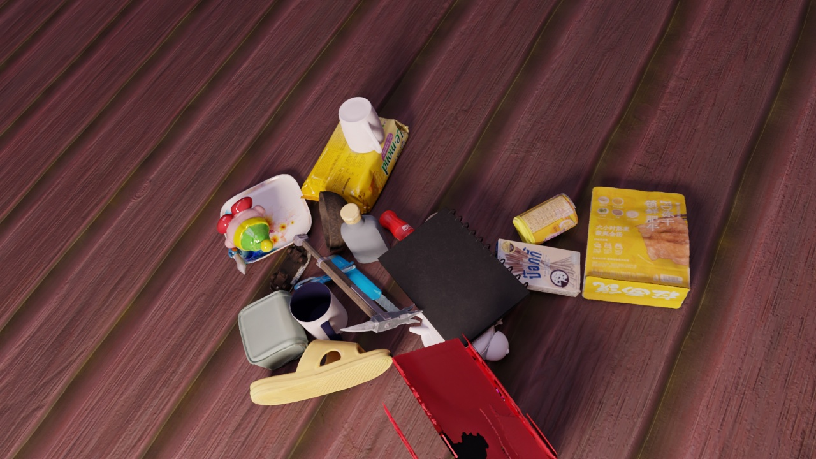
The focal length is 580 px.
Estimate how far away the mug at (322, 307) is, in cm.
106.6
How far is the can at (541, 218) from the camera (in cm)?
108.2
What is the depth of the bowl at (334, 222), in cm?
116.2
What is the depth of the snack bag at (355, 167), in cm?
125.2
